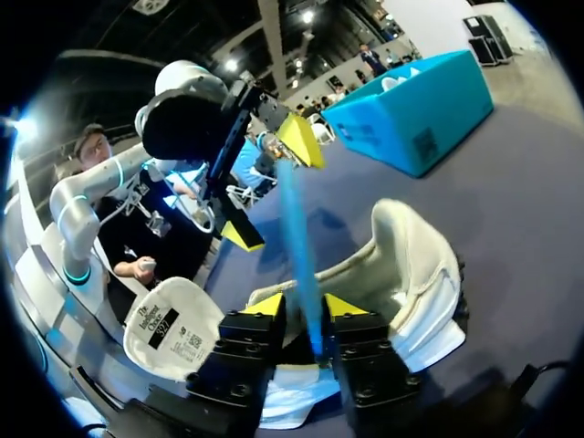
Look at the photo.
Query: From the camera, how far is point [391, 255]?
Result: 4.3 inches.
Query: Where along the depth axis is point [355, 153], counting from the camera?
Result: 19.6 inches.
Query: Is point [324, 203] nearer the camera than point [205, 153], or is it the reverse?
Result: Point [205, 153].
